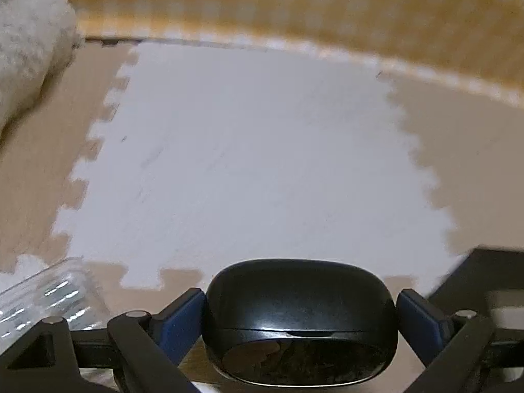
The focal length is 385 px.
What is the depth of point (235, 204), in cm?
26.6
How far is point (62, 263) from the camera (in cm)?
20.2
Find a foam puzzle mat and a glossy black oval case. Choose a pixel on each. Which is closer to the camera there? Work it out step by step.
Foam puzzle mat: at (251, 149), depth ≈ 30.6 cm
Glossy black oval case: at (301, 327), depth ≈ 12.1 cm
Depths: 12.1 < 30.6
Answer: glossy black oval case
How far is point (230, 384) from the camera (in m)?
0.179
